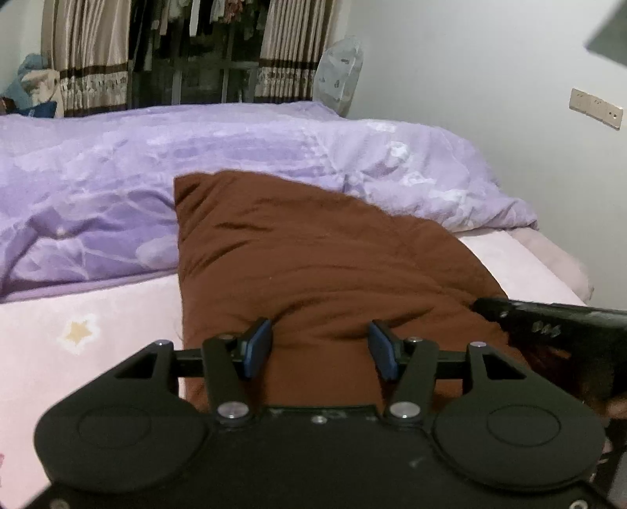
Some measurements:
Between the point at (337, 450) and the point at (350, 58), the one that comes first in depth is the point at (337, 450).
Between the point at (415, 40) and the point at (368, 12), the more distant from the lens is the point at (368, 12).
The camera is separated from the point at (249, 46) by 267 centimetres.
